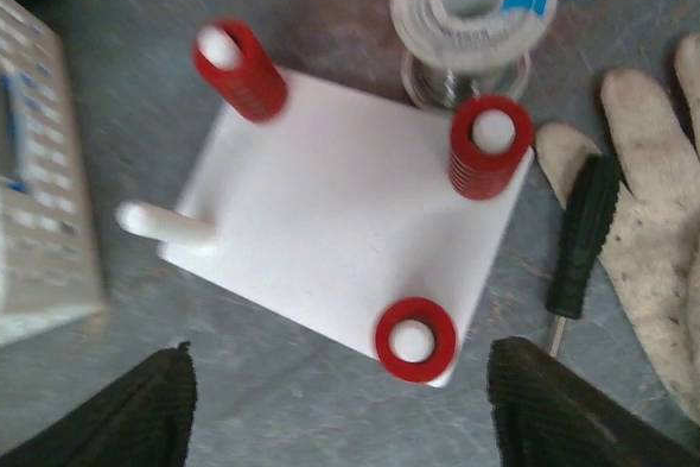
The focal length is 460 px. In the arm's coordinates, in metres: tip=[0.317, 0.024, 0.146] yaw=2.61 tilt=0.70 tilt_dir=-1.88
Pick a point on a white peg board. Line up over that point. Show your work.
White peg board: pixel (335, 209)
Going straight down, the gripper lands at: (370, 342)
Offset right in the picture ≈ -0.022 m
Offset up in the picture ≈ 0.060 m
Picture right, in the arm's axes = (cos(yaw), sin(yaw)) = (cos(2.61), sin(2.61)) = (-0.862, 0.507)
Picture up, in the arm's axes = (-sin(yaw), cos(yaw)) = (-0.507, -0.862)
Move = offset right · picture right + offset up · picture up = -0.022 · (-0.862, 0.507) + 0.060 · (-0.507, -0.862) = (-0.011, -0.063) m
Goal = tip + move = (0.317, 0.024) + (-0.011, -0.063) = (0.306, -0.039) m
Distance to move = √((-0.011)² + (-0.063)²) = 0.064 m
Lined up before the move (within 0.02 m)? 0.064 ≥ 0.02, so no
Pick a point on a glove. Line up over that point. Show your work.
Glove: pixel (649, 251)
Going straight down, the gripper lands at: (370, 342)
Offset right in the picture ≈ 0.117 m
Offset up in the picture ≈ 0.035 m
Picture right, in the arm's axes = (cos(yaw), sin(yaw)) = (cos(2.61), sin(2.61)) = (-0.862, 0.507)
Picture up, in the arm's axes = (-sin(yaw), cos(yaw)) = (-0.507, -0.862)
Move = offset right · picture right + offset up · picture up = 0.117 · (-0.862, 0.507) + 0.035 · (-0.507, -0.862) = (-0.119, 0.029) m
Goal = tip + move = (0.317, 0.024) + (-0.119, 0.029) = (0.198, 0.053) m
Distance to move = √((-0.119)² + 0.029²) = 0.122 m
Lined up before the move (within 0.02 m)? 0.122 ≥ 0.02, so no
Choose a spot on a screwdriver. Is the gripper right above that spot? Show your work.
Screwdriver: pixel (591, 207)
Going straight down, the gripper lands at: (370, 342)
Offset right in the picture ≈ 0.093 m
Offset up in the picture ≈ 0.053 m
Picture right, in the arm's axes = (cos(yaw), sin(yaw)) = (cos(2.61), sin(2.61)) = (-0.862, 0.507)
Picture up, in the arm's axes = (-sin(yaw), cos(yaw)) = (-0.507, -0.862)
Move = offset right · picture right + offset up · picture up = 0.093 · (-0.862, 0.507) + 0.053 · (-0.507, -0.862) = (-0.107, 0.001) m
Goal = tip + move = (0.317, 0.024) + (-0.107, 0.001) = (0.210, 0.025) m
Distance to move = √((-0.107)² + 0.001²) = 0.107 m
Lined up (within 0.02 m)? 0.107 ≥ 0.02, so no
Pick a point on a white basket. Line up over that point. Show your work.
White basket: pixel (35, 263)
Going straight down, the gripper lands at: (370, 342)
Offset right in the picture ≈ -0.161 m
Offset up in the picture ≈ 0.033 m
Picture right, in the arm's axes = (cos(yaw), sin(yaw)) = (cos(2.61), sin(2.61)) = (-0.862, 0.507)
Picture up, in the arm's axes = (-sin(yaw), cos(yaw)) = (-0.507, -0.862)
Move = offset right · picture right + offset up · picture up = -0.161 · (-0.862, 0.507) + 0.033 · (-0.507, -0.862) = (0.122, -0.110) m
Goal = tip + move = (0.317, 0.024) + (0.122, -0.110) = (0.439, -0.086) m
Distance to move = √(0.122² + (-0.110)²) = 0.164 m
Lined up before the move (within 0.02 m)? 0.164 ≥ 0.02, so no
